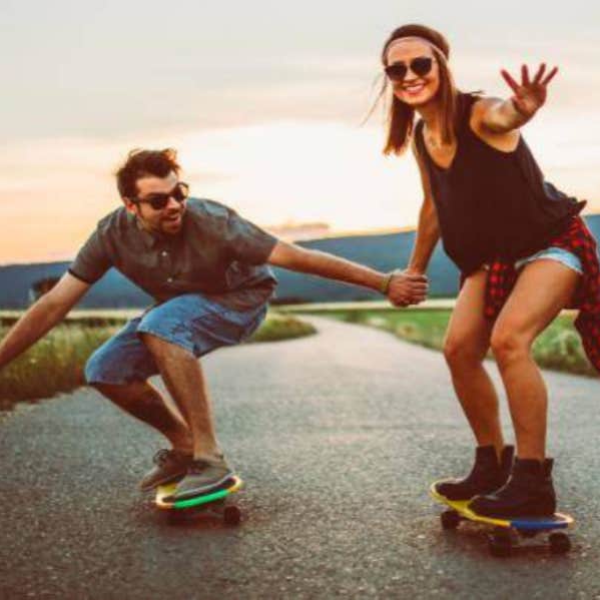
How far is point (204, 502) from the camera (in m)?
4.492
